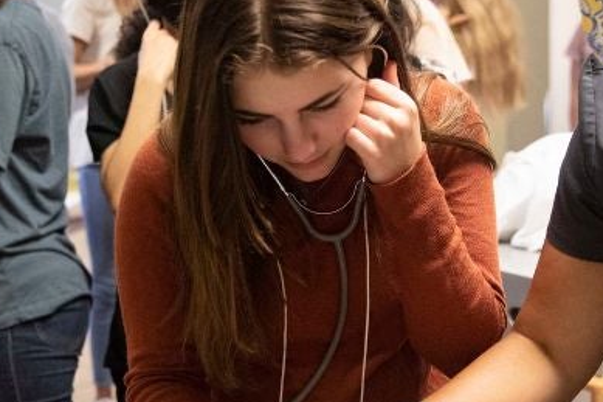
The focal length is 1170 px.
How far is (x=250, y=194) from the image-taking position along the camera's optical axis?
4.05 feet

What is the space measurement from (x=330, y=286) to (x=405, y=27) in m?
0.54

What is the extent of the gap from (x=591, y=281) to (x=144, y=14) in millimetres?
1477

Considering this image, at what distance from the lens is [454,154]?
1.35 meters

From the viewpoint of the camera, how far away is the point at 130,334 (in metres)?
1.30

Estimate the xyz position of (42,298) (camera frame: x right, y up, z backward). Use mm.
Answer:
(-461, -177, -2162)

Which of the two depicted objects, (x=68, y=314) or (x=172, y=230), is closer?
(x=172, y=230)

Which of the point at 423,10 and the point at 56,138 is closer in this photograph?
the point at 56,138

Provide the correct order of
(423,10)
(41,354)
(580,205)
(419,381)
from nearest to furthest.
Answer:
(580,205) → (419,381) → (41,354) → (423,10)

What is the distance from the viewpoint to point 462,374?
1.18 metres

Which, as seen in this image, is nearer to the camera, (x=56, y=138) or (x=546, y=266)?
(x=546, y=266)

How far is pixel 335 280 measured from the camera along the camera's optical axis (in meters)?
1.29

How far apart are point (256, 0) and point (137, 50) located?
1.36 metres

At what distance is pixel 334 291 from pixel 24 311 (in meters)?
1.00

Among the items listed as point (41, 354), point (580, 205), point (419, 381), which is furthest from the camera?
point (41, 354)

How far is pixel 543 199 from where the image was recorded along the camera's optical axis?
2736 millimetres

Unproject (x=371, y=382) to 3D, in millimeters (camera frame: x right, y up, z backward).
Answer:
(79, -207, -1331)

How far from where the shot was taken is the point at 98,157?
2.41 m

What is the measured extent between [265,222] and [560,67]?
328cm

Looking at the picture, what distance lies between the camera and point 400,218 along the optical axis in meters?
1.20

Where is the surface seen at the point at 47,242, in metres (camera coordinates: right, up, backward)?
(-0.47, -0.08, -2.24)

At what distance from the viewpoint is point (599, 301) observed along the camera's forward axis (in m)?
1.17

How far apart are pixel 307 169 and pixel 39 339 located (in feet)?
3.54
